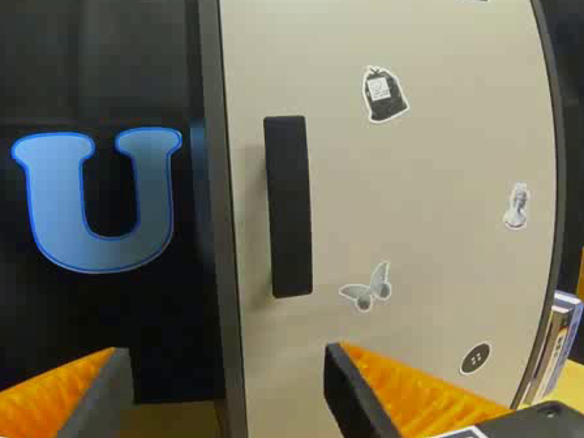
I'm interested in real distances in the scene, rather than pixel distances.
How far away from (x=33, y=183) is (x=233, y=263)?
0.545 meters

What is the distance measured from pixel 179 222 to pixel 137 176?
0.442 feet

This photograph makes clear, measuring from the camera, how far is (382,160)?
336 millimetres

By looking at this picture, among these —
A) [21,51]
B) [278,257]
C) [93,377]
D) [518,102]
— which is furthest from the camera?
[21,51]

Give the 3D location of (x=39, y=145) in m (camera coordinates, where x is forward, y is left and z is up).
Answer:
(0.648, 0.458, 0.141)

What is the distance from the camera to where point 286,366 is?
35.6cm

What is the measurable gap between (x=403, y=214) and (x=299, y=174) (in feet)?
0.367

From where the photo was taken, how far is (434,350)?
38.8 centimetres

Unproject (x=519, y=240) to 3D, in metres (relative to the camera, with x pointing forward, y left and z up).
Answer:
(0.386, -0.235, -0.034)

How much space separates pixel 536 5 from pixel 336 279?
1.280ft

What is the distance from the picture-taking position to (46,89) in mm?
635

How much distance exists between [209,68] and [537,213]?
1.183 ft

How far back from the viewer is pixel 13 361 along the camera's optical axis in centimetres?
67.3

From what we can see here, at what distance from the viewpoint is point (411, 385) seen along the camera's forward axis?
0.124m

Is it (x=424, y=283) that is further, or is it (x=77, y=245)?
(x=77, y=245)

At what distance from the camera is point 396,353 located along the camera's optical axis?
378 mm

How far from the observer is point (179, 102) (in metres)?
0.777

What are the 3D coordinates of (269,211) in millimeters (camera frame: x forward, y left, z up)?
(293, 16, 5)

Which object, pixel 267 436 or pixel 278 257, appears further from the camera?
pixel 267 436

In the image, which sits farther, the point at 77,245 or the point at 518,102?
the point at 77,245

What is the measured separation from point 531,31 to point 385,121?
225 millimetres

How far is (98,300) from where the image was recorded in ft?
2.462

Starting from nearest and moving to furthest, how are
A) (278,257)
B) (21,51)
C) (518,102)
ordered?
(278,257) < (518,102) < (21,51)
